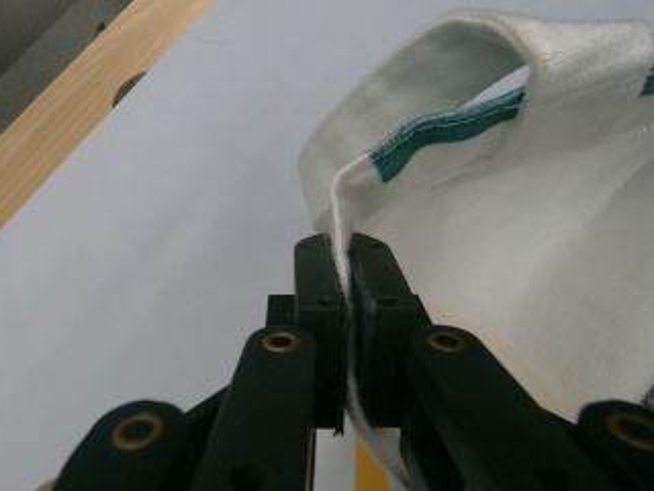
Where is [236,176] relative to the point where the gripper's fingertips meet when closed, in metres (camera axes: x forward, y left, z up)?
(0.140, 0.054, 0.046)

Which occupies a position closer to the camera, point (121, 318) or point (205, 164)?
point (121, 318)

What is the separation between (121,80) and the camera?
32.3cm

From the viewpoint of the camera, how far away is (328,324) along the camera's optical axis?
0.080m

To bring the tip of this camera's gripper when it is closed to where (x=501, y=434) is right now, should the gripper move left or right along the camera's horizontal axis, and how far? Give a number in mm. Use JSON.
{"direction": "right", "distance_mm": 20}

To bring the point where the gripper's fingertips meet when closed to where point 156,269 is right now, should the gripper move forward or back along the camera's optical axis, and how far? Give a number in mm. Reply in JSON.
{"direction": "forward", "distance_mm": 124}

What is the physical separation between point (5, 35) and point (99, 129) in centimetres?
140.3

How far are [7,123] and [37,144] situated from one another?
1070mm

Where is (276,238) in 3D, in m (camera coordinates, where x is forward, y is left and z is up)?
(0.235, 0.027, 0.004)

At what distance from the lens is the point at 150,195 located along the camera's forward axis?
0.840 feet

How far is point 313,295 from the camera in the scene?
85 mm

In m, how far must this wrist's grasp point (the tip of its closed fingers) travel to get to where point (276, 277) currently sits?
0.117

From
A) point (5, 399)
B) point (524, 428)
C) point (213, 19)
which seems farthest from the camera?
point (213, 19)

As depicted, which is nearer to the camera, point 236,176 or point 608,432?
point 608,432

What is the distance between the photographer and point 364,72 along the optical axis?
268 mm

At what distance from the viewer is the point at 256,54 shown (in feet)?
0.936

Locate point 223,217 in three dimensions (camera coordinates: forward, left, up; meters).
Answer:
(0.243, 0.058, 0.015)

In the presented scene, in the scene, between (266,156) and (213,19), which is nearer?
(266,156)

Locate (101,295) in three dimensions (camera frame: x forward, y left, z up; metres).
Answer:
(0.236, 0.126, -0.028)

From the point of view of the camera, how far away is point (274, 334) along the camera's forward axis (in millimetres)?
74

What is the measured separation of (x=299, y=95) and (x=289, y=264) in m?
0.109

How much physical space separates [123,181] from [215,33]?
12.2 cm

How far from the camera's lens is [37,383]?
0.221 meters

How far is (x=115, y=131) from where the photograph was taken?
278 millimetres

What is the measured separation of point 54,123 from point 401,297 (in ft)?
1.105

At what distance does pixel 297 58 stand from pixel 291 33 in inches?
0.88

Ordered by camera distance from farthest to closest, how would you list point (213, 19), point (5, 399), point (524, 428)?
1. point (213, 19)
2. point (5, 399)
3. point (524, 428)
